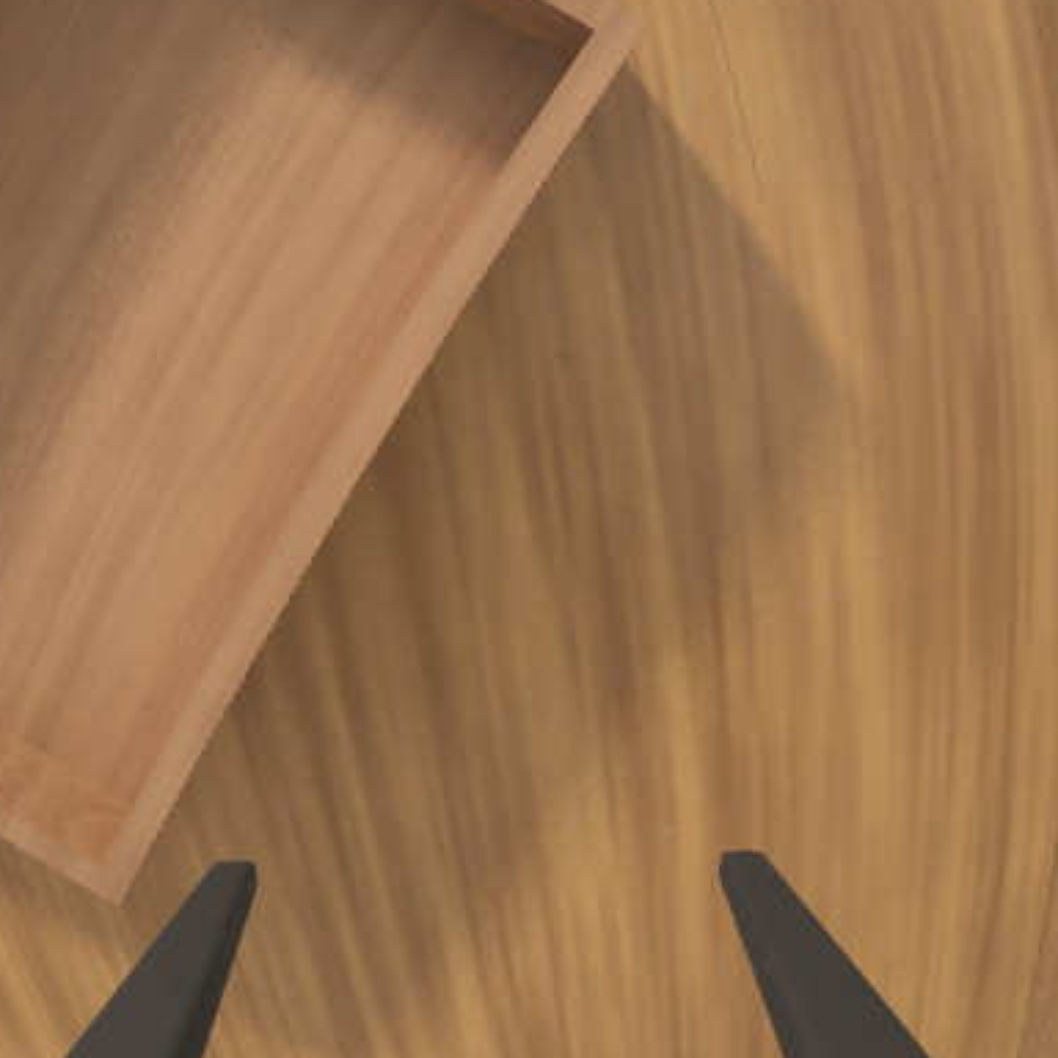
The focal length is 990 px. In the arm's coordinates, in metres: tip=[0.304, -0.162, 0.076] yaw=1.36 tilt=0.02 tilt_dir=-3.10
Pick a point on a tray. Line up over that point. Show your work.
Tray: at (111, 312)
Spot straight below the gripper: (486, 751)
Offset right in the picture ~ -0.058 m
Offset up in the picture ~ 0.078 m
Picture right, in the arm's axes = (cos(yaw), sin(yaw)) = (cos(1.36), sin(1.36)) = (0.209, 0.978)
Picture up, in the arm's axes = (-sin(yaw), cos(yaw)) = (-0.978, 0.209)
Move = offset right * picture right + offset up * picture up = -0.058 * (0.209, 0.978) + 0.078 * (-0.978, 0.209) = (-0.088, -0.040) m
New position = tip + move = (0.304, -0.162) + (-0.088, -0.040) = (0.216, -0.202) m
Distance to move = sqrt((-0.088)**2 + (-0.040)**2) = 0.097 m
Lined up to begin with (within 0.02 m)? 0.097 >= 0.02, so no
